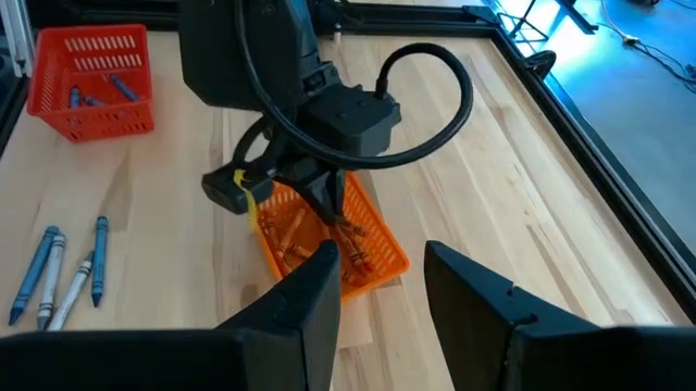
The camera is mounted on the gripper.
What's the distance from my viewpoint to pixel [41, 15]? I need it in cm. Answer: 47.5 cm, roughly.
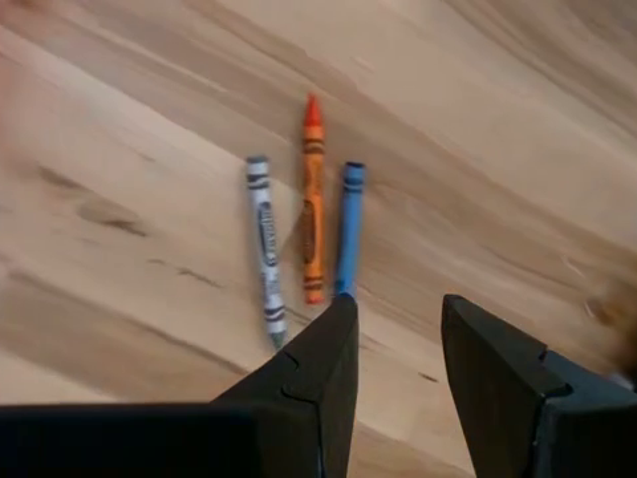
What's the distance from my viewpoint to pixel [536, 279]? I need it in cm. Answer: 20.0 cm, roughly.
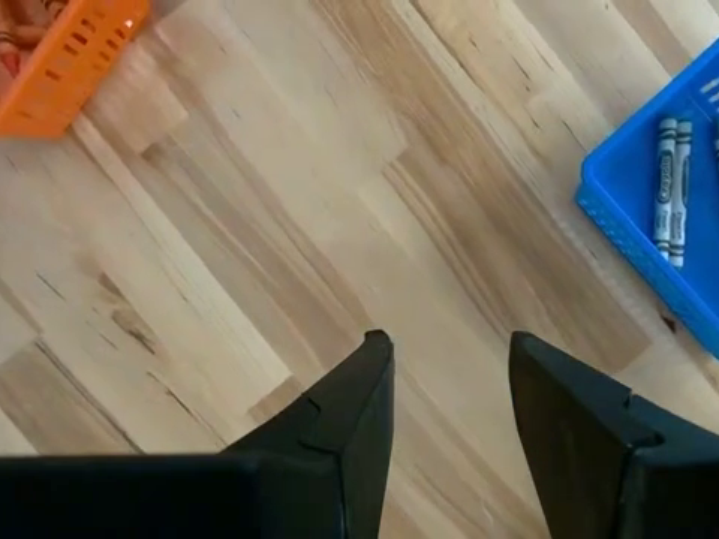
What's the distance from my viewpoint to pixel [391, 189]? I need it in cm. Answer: 26.4 cm, roughly.
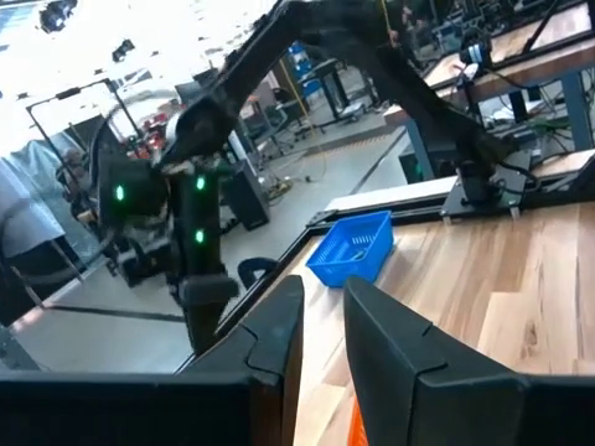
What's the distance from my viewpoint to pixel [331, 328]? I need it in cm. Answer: 58.3 cm, roughly.
